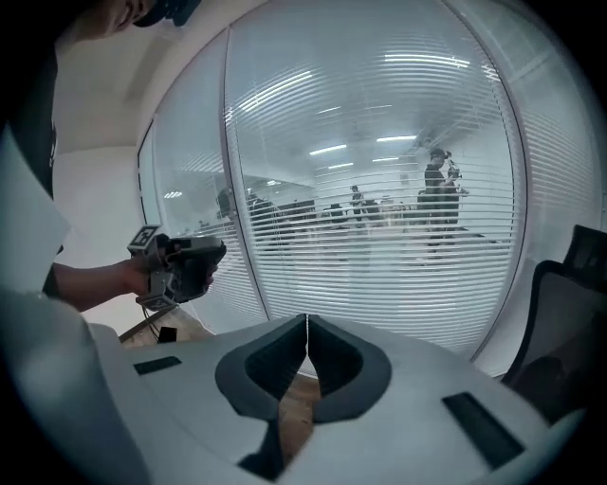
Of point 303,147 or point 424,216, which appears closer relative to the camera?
point 424,216

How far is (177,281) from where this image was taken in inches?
6.99

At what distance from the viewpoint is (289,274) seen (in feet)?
1.765

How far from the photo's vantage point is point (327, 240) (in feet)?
1.462

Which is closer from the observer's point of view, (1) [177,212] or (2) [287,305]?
(2) [287,305]

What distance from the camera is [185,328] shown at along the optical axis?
1.113 meters

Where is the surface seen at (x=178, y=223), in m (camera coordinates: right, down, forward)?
(-0.865, -0.124, 0.774)

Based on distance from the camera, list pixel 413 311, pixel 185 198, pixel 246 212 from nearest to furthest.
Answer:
pixel 413 311 < pixel 246 212 < pixel 185 198

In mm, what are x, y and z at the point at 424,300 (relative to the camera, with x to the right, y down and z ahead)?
(382, 193, 367)

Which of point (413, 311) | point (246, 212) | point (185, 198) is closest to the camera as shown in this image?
point (413, 311)

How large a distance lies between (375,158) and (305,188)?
0.714 feet

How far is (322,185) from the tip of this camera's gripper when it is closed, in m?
0.375

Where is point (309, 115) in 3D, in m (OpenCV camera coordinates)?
(0.009, -0.386, 0.352)

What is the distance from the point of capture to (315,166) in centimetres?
39.7

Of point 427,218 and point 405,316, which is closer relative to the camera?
point 427,218

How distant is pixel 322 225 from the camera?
1.443 ft

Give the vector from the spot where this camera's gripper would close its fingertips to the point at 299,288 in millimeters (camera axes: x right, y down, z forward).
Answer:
(-22, 130, 432)

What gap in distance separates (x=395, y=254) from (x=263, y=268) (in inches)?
19.33

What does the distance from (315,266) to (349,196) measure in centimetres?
25.4

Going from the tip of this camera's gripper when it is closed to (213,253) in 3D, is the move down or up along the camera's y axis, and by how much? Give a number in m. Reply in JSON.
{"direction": "up", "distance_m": 0.033}

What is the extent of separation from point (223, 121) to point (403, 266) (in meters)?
0.876

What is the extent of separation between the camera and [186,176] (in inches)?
24.78

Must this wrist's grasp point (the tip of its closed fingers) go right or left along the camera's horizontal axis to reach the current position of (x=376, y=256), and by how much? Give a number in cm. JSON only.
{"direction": "right", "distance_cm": 21.3}

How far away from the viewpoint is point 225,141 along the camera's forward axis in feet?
1.560

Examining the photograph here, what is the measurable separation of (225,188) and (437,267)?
817mm

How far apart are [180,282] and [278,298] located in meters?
0.465

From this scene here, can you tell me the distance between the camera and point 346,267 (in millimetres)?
445
